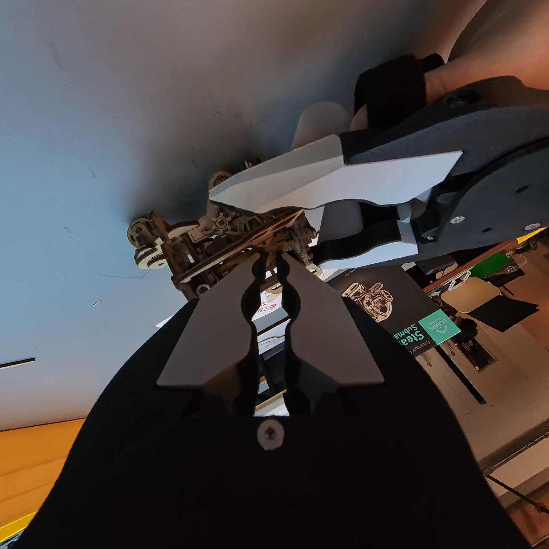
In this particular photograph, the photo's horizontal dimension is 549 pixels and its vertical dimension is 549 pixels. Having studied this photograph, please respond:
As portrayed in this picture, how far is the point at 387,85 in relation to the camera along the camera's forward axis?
0.093 meters

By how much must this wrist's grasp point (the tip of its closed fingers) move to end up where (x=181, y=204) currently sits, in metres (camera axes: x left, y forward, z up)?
(0.062, 0.004, 0.034)

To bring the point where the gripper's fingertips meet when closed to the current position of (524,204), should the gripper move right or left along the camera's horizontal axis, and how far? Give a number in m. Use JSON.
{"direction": "right", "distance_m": 0.111}

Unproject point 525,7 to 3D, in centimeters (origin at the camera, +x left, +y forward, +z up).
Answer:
(-9.4, 8.6, 10.0)

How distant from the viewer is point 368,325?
0.271 feet

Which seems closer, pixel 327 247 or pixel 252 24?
pixel 252 24

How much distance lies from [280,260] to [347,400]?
0.253 feet

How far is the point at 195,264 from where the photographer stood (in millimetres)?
133

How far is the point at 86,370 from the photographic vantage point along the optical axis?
0.898ft

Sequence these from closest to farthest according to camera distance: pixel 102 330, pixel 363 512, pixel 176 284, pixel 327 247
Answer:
1. pixel 363 512
2. pixel 176 284
3. pixel 327 247
4. pixel 102 330

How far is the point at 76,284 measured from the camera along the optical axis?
170 millimetres

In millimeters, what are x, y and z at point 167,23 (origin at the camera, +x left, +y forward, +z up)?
(42, 91, 99)

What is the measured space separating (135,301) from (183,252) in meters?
0.112

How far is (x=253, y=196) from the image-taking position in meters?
0.104

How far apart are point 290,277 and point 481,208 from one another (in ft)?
0.297

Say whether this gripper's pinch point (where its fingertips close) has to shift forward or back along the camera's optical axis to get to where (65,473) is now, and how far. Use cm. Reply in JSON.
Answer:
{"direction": "back", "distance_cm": 10.5}

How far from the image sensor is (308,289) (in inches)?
3.98

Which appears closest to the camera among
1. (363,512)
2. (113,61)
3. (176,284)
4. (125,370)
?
(363,512)

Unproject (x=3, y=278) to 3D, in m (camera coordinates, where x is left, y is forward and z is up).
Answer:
(0.166, 0.141, -0.003)

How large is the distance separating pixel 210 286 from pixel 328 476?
10.5 cm

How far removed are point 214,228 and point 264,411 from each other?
0.391 metres

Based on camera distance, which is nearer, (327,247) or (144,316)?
(327,247)

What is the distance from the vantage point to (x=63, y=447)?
0.343m

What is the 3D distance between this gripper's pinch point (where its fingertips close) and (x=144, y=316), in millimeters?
171

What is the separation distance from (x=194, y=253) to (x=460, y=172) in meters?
0.130

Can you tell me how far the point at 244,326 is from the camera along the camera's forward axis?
82 mm

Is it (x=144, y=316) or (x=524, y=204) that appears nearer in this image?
(x=524, y=204)
